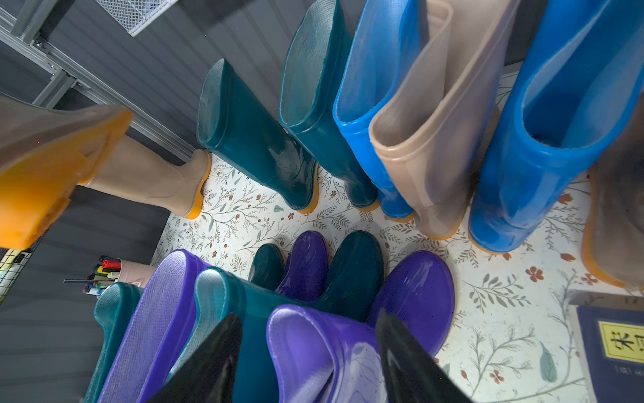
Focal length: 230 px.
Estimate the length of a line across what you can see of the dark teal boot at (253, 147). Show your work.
Actual span ≈ 27.5 cm
Endpoints: (202, 89), (310, 211)
Span in pixels = √((310 - 202)² + (211 - 89)²) = 163 px
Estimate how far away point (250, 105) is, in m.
0.332
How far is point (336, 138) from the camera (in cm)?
23.4
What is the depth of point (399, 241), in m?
0.377
